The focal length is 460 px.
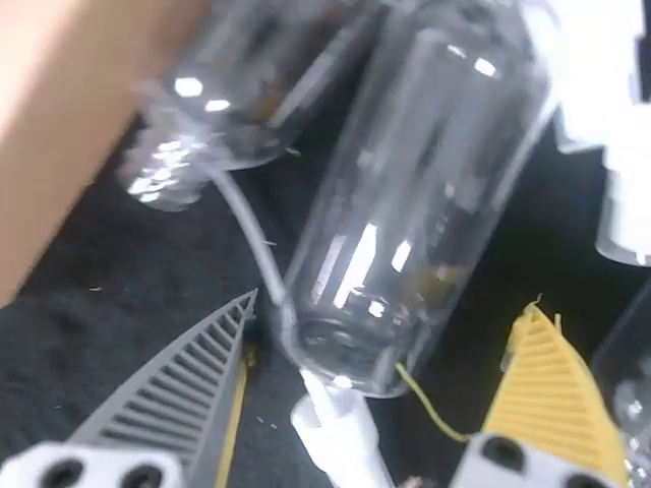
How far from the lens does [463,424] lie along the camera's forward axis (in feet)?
0.51

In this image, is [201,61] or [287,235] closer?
[201,61]

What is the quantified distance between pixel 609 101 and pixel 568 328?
6.8 cm

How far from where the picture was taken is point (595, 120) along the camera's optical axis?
12.5cm

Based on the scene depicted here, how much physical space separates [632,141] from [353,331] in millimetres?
90

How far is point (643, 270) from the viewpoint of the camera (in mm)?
138

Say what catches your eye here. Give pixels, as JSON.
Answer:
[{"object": "clear bottle", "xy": [418, 194]}]

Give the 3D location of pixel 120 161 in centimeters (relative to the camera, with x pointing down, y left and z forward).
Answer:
(-2.5, 6.2, 14.9)

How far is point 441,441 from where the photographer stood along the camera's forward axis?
0.16m

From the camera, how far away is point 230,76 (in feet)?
0.35

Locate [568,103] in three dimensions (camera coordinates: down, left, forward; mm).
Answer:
(-36, -69, 126)

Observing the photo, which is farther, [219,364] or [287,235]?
[287,235]

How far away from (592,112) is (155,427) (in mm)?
130

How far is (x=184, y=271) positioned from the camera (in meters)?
0.15

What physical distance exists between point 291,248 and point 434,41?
0.07 metres

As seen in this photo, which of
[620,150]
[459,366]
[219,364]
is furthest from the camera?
[459,366]

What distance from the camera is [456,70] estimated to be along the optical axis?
0.11 meters

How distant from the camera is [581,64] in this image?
0.398ft
